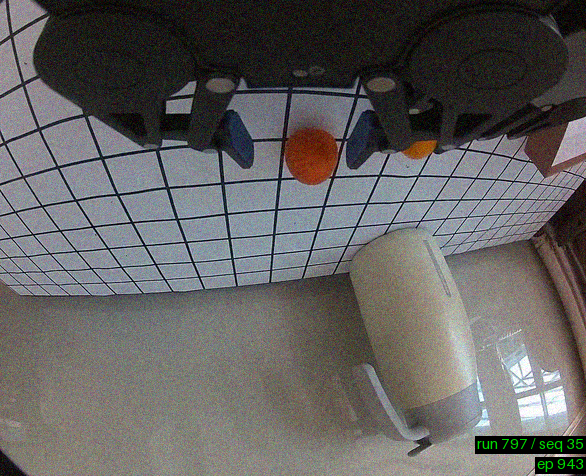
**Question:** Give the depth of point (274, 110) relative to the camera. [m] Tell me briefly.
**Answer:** Maybe 0.168m.

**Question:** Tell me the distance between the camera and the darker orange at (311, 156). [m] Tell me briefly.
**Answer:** Estimated at 0.169m.

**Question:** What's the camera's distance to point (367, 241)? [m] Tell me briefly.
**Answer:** About 0.336m from the camera.

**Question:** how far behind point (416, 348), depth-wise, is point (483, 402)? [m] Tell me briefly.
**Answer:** Just about 0.064m.

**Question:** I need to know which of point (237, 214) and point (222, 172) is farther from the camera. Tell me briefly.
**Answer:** It's point (237, 214).

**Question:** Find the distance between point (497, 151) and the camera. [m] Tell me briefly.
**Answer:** The camera is 0.238m from point (497, 151).

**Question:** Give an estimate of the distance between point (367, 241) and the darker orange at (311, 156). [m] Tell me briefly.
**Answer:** Best guess: 0.195m.

